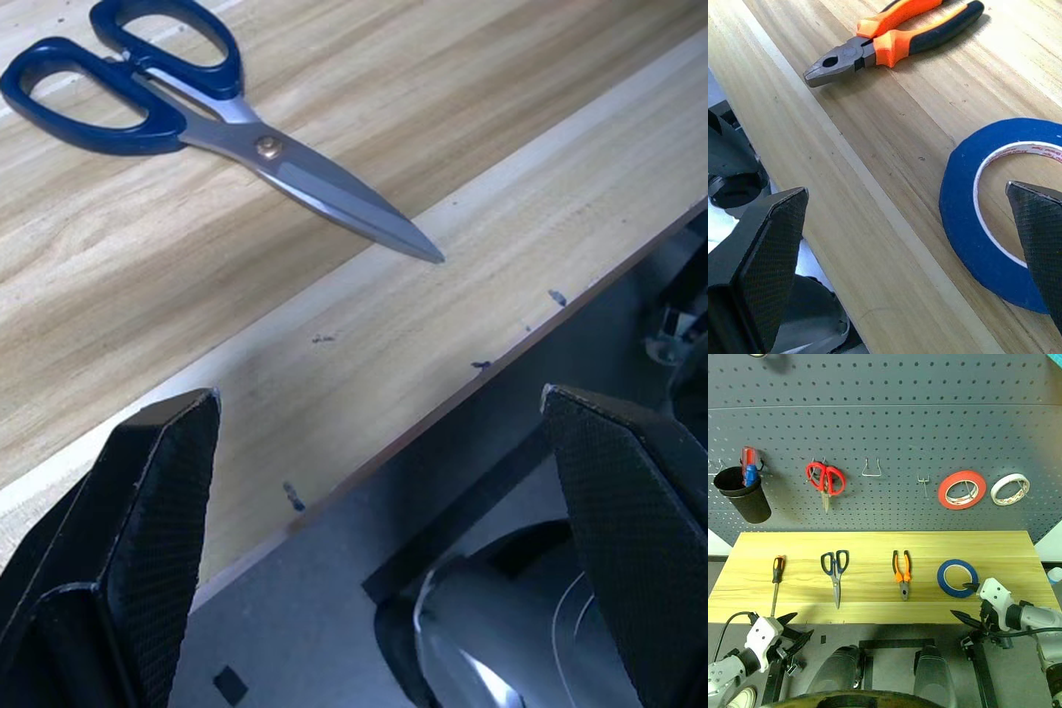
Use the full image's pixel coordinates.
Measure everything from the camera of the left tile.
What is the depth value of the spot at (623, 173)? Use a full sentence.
The z-distance from the camera to the spot at (623, 173) is 0.203 m.
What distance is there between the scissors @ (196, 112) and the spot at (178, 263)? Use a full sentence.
The 3D distance between the scissors @ (196, 112) and the spot at (178, 263) comes to 0.069 m.
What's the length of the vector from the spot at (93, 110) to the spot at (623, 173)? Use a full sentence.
The distance of the spot at (93, 110) from the spot at (623, 173) is about 0.193 m.
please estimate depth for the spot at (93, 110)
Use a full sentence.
The depth of the spot at (93, 110) is 0.213 m.
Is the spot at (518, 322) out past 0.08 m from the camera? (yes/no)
yes
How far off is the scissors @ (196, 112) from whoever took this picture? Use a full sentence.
The camera is separated from the scissors @ (196, 112) by 0.214 m.
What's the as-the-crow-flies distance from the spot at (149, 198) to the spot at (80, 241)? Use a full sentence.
The spot at (149, 198) and the spot at (80, 241) are 0.027 m apart.
